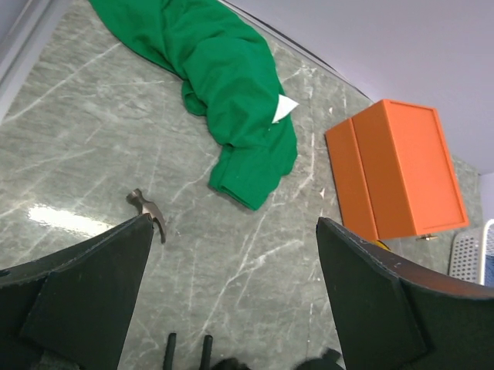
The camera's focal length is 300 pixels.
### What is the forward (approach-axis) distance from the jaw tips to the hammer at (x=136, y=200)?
Approx. 6.3 in

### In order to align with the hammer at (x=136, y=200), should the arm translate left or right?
Left

